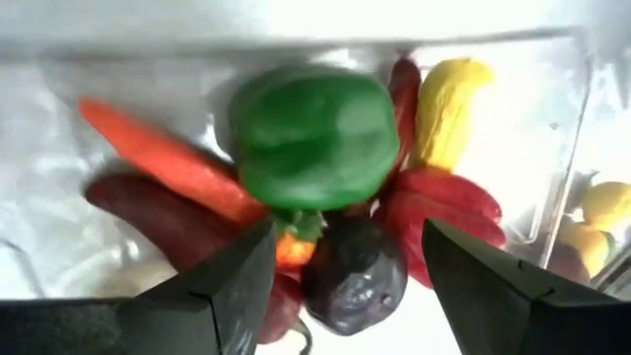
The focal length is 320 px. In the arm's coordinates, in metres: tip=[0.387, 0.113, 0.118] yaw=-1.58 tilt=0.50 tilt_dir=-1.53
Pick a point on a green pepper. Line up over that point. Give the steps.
Green pepper: pixel (315, 138)
Going straight down, the gripper lands at: (285, 186)
Error right in the image ≈ 0.016 m
Error up in the image ≈ 0.021 m
Image right, in the arm's axes = (cos(yaw), sin(yaw)) = (cos(-1.58), sin(-1.58)) = (-0.009, -1.000)
Image up, in the arm's axes = (-sin(yaw), cos(yaw)) = (1.000, -0.009)
Move = error right × image right + error up × image up = 0.016 × (-0.009, -1.000) + 0.021 × (1.000, -0.009) = (0.021, -0.016) m
Target = tip + move = (0.387, 0.113) + (0.021, -0.016) = (0.408, 0.097) m
Length of the move = √(0.021² + (-0.016)²) = 0.026 m
Lined up already (within 0.02 m)? 0.026 ≥ 0.02, so no
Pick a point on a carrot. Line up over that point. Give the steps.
Carrot: pixel (157, 157)
Going straight down, the gripper lands at: (285, 186)
Error right in the image ≈ -0.053 m
Error up in the image ≈ 0.011 m
Image right, in the arm's axes = (cos(yaw), sin(yaw)) = (cos(-1.58), sin(-1.58)) = (-0.009, -1.000)
Image up, in the arm's axes = (-sin(yaw), cos(yaw)) = (1.000, -0.009)
Move = error right × image right + error up × image up = -0.053 × (-0.009, -1.000) + 0.011 × (1.000, -0.009) = (0.011, 0.053) m
Target = tip + move = (0.387, 0.113) + (0.011, 0.053) = (0.398, 0.166) m
Length of the move = √(0.011² + 0.053²) = 0.054 m
Lined up already (within 0.02 m)? 0.054 ≥ 0.02, so no
